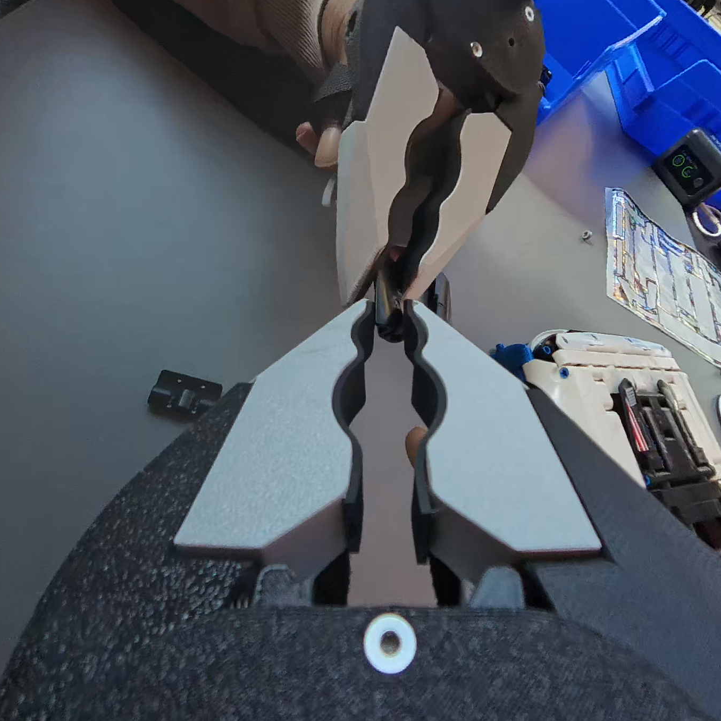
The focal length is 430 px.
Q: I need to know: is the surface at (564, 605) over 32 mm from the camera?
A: Yes.
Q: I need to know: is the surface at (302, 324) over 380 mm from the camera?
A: No.
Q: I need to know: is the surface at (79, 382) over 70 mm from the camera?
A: Yes.
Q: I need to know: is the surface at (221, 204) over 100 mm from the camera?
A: Yes.
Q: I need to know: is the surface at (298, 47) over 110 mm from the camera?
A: Yes.
